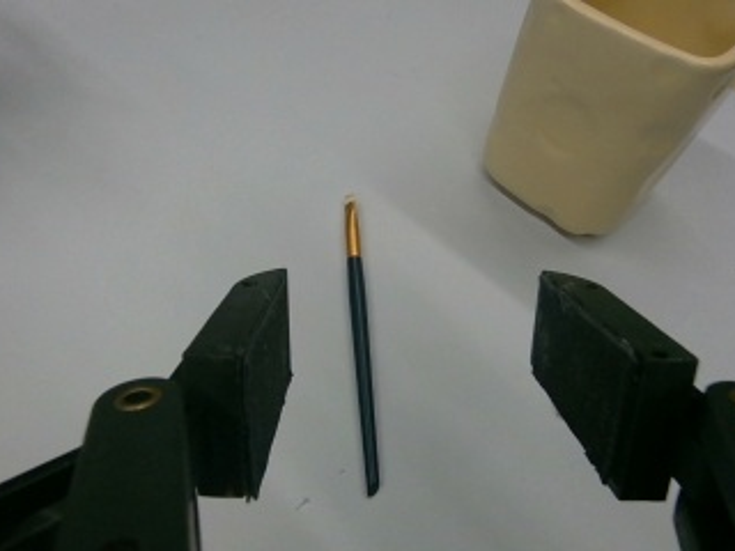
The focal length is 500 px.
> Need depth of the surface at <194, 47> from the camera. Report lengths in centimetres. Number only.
33.9
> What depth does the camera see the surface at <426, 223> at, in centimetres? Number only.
26.8
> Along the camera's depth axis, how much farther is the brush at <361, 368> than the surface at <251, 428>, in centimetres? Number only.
14.8
